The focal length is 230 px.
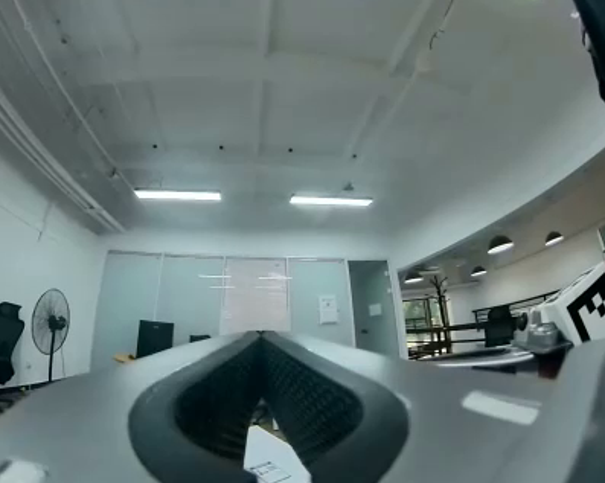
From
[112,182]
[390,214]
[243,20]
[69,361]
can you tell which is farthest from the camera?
[390,214]

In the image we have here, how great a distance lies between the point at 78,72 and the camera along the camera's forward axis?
1.749 metres

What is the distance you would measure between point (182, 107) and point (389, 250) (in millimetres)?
5319

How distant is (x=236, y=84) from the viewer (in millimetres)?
2689

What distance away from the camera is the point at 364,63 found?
8.435ft

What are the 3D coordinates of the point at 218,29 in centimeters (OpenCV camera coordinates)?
(-89.2, -248.4, 190.7)

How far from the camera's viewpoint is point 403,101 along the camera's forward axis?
10.416 feet

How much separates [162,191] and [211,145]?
1248 millimetres

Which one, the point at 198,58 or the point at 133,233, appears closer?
the point at 198,58

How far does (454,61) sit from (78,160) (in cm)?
633.5

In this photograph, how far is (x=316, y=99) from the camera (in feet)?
10.203

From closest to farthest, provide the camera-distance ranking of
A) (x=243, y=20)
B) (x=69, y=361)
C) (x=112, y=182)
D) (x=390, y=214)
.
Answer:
(x=243, y=20)
(x=69, y=361)
(x=112, y=182)
(x=390, y=214)

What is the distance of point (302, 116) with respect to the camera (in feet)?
11.095

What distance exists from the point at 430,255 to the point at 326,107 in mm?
3374

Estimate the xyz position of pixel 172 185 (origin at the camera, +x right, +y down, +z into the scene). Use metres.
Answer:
(-2.926, -1.272, 4.550)

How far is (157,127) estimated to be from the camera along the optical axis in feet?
10.195

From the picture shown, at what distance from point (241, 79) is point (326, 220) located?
12.064ft

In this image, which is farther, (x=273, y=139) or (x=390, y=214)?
(x=390, y=214)

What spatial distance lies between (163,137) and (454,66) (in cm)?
485.1

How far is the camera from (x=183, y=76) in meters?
2.386

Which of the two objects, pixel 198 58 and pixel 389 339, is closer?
pixel 198 58

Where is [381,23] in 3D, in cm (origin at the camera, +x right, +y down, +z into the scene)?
(106.5, -256.4, 203.8)

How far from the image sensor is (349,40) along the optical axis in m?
2.249
